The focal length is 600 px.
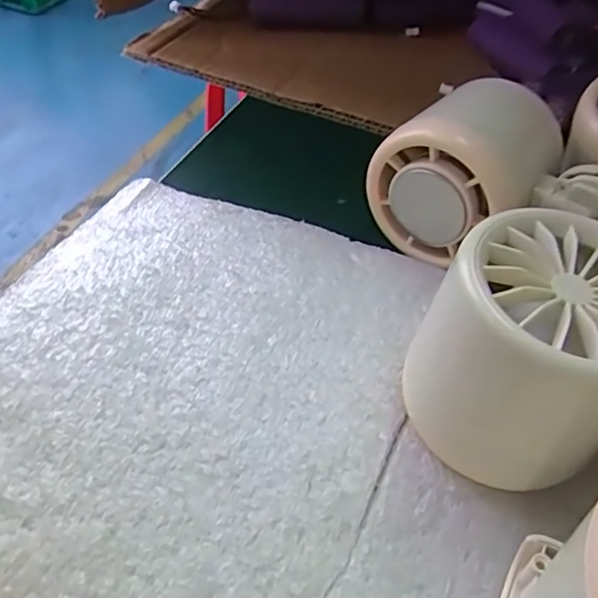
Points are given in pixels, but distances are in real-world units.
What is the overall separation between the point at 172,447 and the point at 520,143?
0.504ft

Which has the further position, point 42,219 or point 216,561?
point 42,219

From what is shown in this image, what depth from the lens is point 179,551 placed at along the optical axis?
0.147 metres

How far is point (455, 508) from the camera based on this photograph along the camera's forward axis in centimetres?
15.8

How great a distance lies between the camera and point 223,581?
0.469ft

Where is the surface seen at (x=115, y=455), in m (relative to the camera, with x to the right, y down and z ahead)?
(-0.049, 0.042, 0.162)

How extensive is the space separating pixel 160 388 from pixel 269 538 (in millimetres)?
55

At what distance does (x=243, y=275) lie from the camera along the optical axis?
212 millimetres

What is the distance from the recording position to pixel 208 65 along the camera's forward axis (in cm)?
31.4

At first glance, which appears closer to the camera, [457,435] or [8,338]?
[457,435]

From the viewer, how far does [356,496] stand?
158mm

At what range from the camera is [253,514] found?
15.4 centimetres

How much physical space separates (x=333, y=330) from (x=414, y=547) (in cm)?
7.0

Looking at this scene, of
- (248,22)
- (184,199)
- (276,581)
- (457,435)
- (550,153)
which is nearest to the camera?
(276,581)

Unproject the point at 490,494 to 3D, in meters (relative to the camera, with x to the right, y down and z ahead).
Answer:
(0.051, 0.052, 0.162)

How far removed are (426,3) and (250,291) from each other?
0.262 metres

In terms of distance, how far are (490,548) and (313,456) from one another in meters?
0.050

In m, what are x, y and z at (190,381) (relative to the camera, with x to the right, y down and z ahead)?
(-0.032, 0.025, 0.181)

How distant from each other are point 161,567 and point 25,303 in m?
0.100

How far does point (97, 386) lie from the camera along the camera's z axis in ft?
0.579

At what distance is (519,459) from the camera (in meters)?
0.154

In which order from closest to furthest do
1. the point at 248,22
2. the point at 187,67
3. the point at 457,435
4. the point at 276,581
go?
1. the point at 276,581
2. the point at 457,435
3. the point at 187,67
4. the point at 248,22

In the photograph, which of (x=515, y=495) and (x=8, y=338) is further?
(x=8, y=338)
